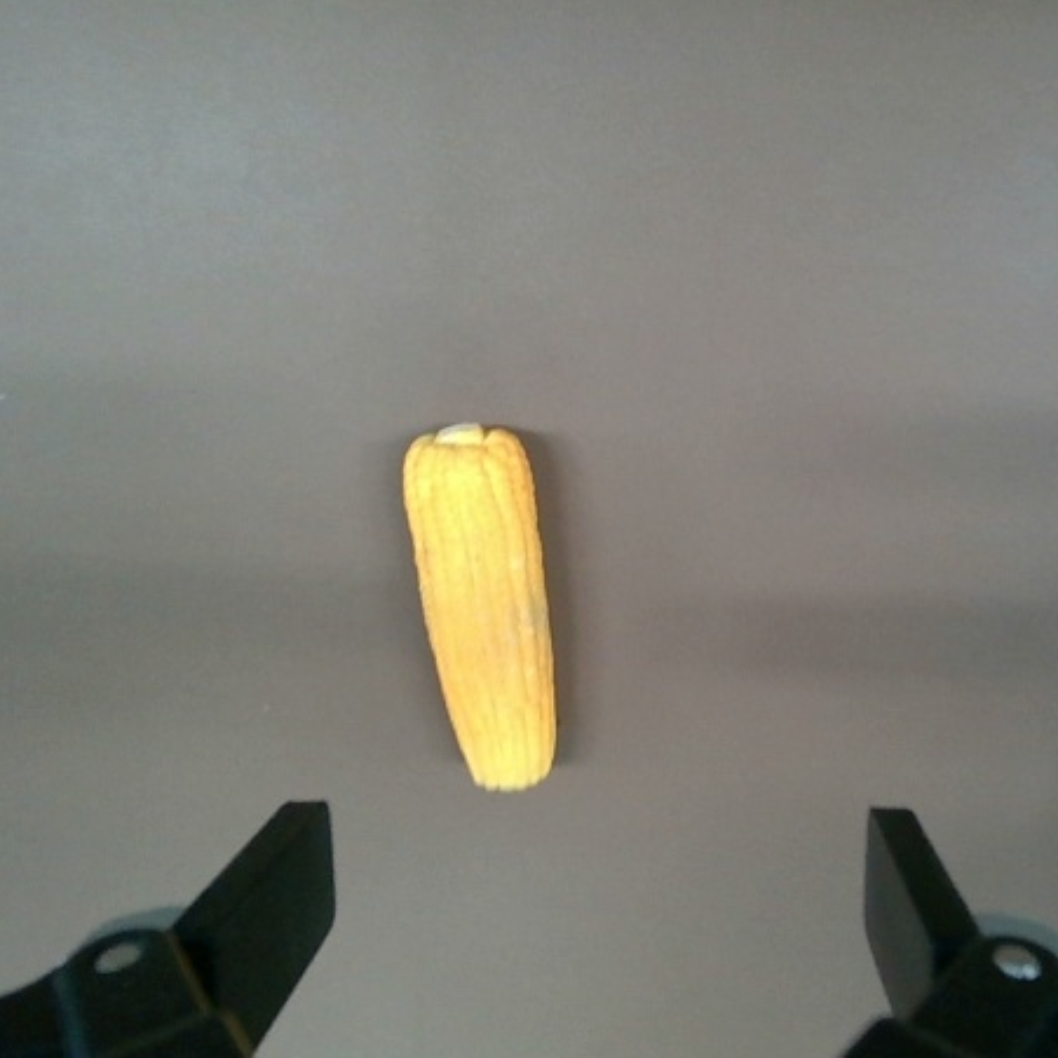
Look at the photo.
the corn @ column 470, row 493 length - 15.7 centimeters
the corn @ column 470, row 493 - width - 4.8 centimeters
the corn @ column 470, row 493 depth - 34.5 centimeters
